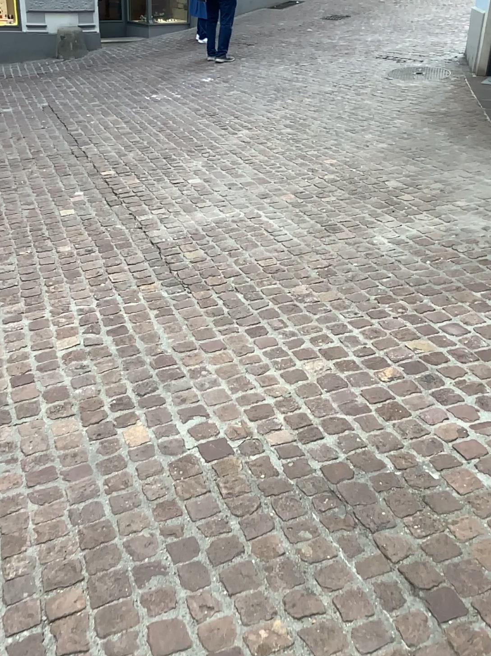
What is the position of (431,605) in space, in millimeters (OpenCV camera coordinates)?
(449, 667, 1711)

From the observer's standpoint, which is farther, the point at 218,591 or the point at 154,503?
the point at 154,503

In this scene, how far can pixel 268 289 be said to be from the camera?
336cm

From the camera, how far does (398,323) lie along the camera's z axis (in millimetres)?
3001

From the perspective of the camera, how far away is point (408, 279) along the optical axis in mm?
3393

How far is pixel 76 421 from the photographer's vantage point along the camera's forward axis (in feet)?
8.31

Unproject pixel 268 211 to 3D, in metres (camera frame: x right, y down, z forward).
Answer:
(0.14, -0.70, 4.35)

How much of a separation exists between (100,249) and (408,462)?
2.40 metres

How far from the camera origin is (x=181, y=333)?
304cm

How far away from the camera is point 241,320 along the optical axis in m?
3.10

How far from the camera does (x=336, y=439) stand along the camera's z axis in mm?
2328

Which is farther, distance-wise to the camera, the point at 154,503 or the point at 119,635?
the point at 154,503

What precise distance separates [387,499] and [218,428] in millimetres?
641

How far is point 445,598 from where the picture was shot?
1.73 metres

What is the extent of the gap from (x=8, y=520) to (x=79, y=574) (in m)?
0.35

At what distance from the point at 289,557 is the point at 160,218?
288 cm

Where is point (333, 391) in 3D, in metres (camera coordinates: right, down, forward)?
(0.31, 0.23, 2.57)

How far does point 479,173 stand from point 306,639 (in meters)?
3.92

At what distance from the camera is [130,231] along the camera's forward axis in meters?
4.22

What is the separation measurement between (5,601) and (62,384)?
1066 millimetres
